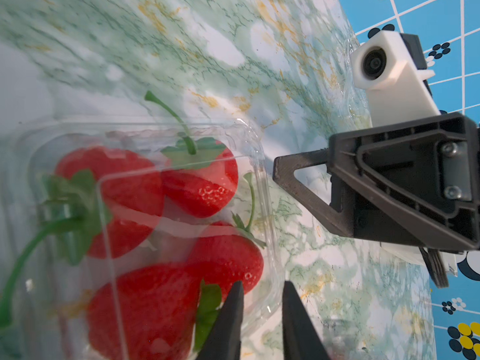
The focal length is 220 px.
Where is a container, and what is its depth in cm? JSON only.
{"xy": [81, 309], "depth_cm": 9.3}
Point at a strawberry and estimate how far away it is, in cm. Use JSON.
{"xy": [158, 290], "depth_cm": 9.4}
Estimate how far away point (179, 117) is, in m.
0.139
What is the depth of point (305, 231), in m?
0.221
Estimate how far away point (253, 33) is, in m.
0.202
